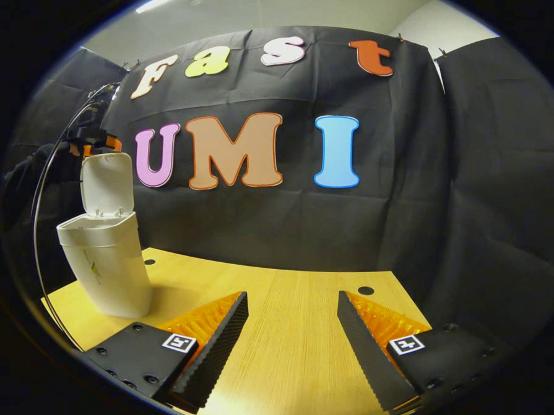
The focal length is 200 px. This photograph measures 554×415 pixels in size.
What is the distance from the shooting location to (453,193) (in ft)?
1.809

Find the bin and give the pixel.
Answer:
[105,265]

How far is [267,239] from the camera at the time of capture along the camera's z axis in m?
0.702

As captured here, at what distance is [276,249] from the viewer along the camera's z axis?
2.305 feet

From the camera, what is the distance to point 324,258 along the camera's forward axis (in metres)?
0.676

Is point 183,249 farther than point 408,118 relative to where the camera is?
Yes

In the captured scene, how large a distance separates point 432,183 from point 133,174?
122.0 centimetres

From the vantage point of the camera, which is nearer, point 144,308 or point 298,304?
point 144,308

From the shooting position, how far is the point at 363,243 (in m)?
0.640

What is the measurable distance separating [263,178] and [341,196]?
26.1cm

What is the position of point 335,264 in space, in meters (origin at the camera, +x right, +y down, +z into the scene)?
(0.207, 0.225, 0.672)

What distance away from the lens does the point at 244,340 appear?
33.8 cm

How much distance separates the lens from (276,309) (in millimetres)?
464

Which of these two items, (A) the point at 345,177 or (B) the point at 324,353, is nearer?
(B) the point at 324,353

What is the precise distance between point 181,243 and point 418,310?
2.901 ft

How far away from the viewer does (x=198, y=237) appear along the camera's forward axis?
0.752 metres

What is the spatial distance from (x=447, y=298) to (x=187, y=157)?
3.946 feet

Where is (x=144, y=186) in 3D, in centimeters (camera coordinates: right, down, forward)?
(-58.4, -11.7, 75.7)
